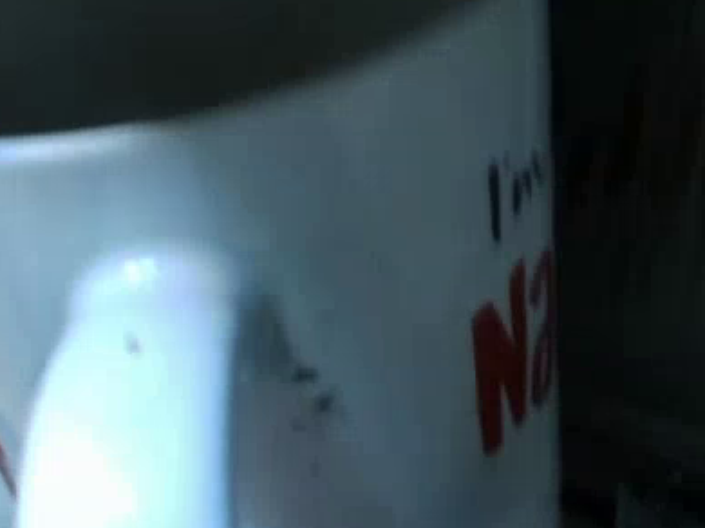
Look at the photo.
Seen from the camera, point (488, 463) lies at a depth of 13 centimetres.
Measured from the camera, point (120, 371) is 9 centimetres away.
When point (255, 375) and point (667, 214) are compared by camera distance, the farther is point (667, 214).
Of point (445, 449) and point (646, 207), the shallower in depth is point (445, 449).
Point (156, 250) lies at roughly 10 centimetres from the camera.
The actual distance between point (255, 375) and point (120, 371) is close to 2 centimetres.
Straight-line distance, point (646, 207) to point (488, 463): 5 centimetres.
